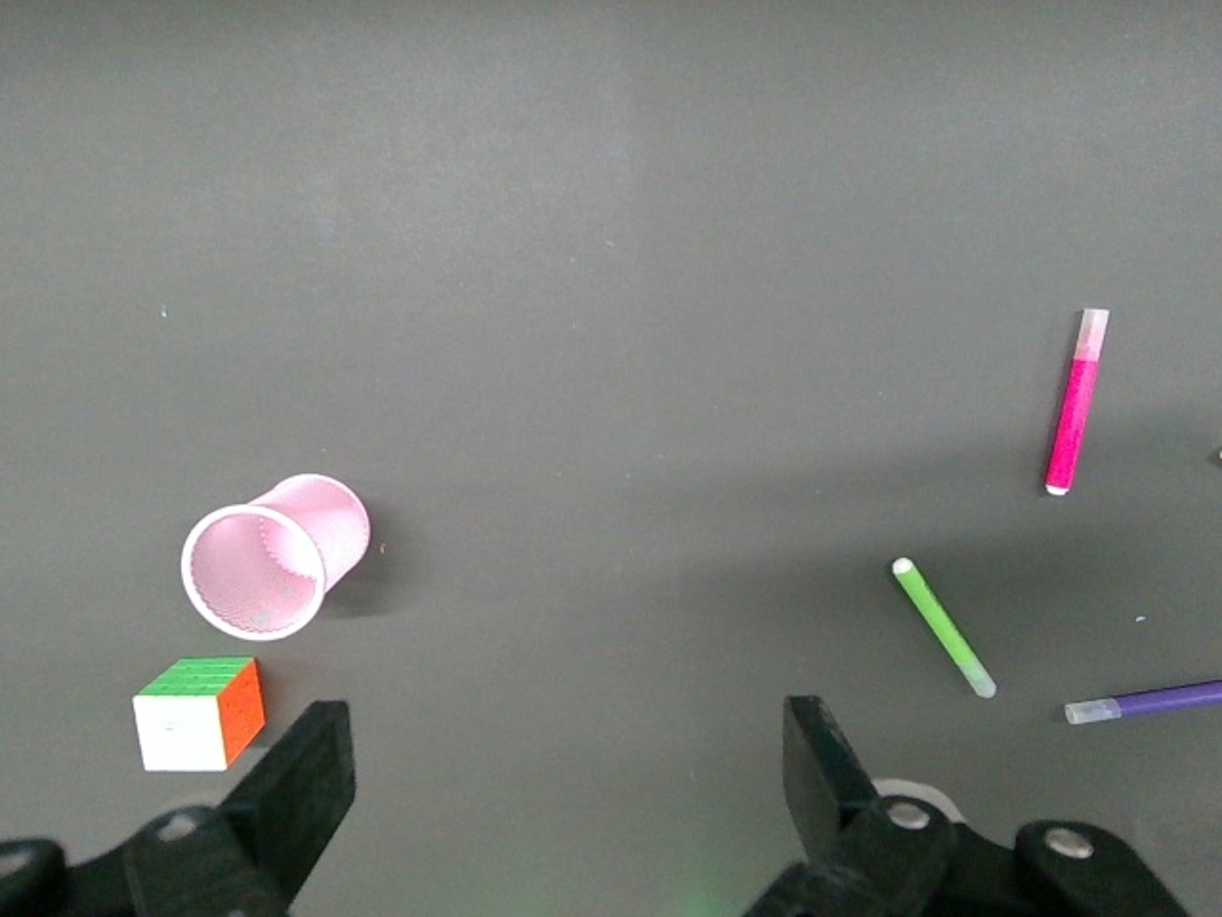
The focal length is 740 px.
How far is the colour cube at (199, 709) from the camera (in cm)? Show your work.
Real span ≈ 8.3 cm
Opposite edges: (199, 658), (199, 770)
Span in the image = 770 − 658 = 112 px
Distance = focal length × real span / span in the image = 740 × 8.3 / 112 = 54.8 cm
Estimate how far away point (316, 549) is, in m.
0.46
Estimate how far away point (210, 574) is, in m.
0.48
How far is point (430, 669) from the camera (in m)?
0.58
